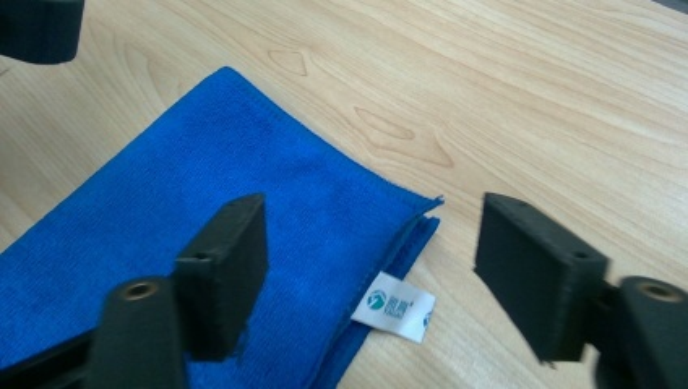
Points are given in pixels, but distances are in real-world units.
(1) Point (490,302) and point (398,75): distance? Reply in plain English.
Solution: ~132 mm
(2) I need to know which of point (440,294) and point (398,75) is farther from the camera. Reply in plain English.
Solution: Point (398,75) is the farther one.
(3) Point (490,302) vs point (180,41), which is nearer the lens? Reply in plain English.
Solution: It's point (490,302).
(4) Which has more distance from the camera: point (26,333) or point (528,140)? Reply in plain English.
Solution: That's point (528,140).
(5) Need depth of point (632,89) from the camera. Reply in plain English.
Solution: 199 mm from the camera.
